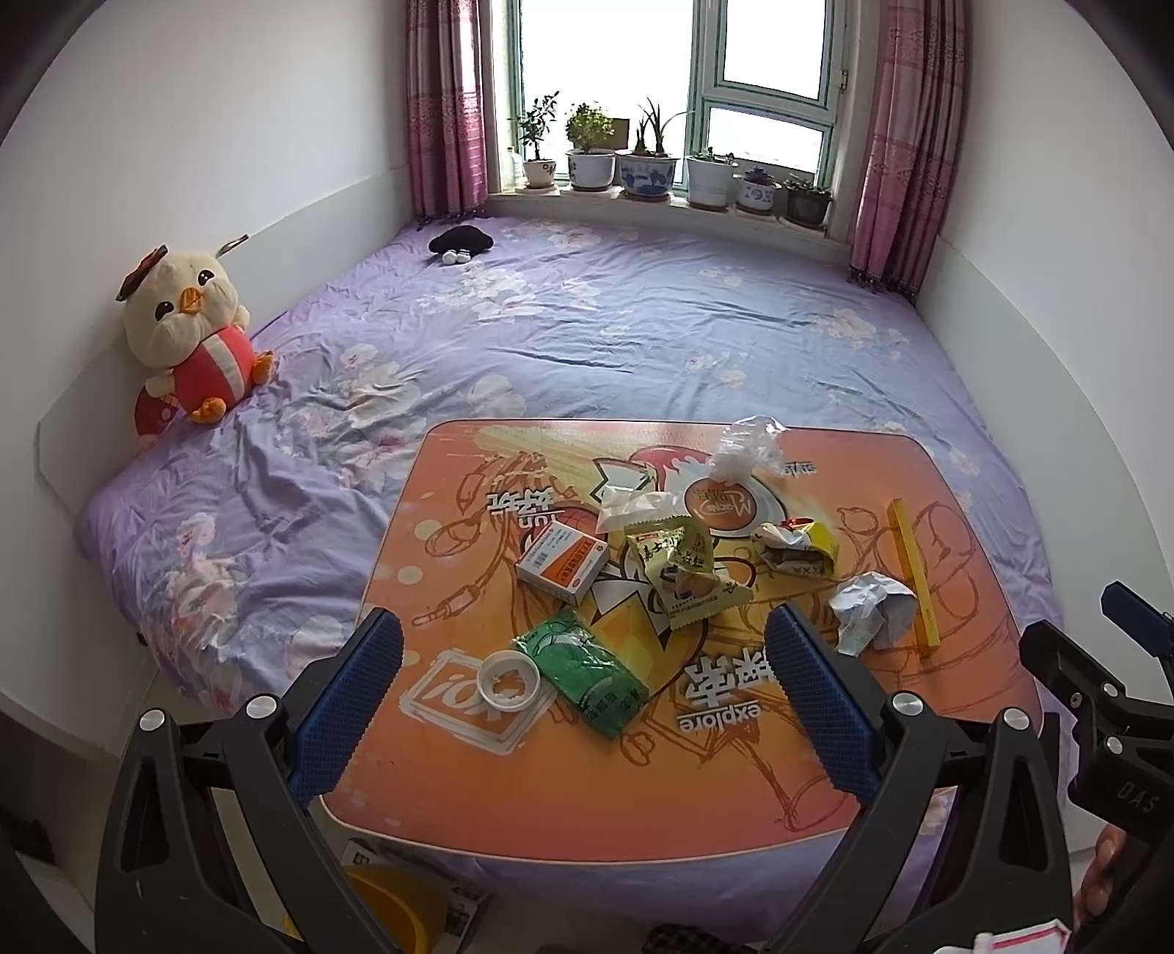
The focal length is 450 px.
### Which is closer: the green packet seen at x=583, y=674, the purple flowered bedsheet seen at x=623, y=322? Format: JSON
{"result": "green packet"}

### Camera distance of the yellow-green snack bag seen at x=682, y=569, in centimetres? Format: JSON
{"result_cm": 27.5}

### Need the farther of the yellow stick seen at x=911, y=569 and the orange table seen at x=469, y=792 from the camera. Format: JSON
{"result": "yellow stick"}

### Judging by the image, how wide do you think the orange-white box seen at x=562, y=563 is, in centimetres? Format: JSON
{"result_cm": 5.2}

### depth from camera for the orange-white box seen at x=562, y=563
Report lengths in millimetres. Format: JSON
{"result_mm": 310}

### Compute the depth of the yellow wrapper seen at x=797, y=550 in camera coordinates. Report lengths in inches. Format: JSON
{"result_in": 12.4}

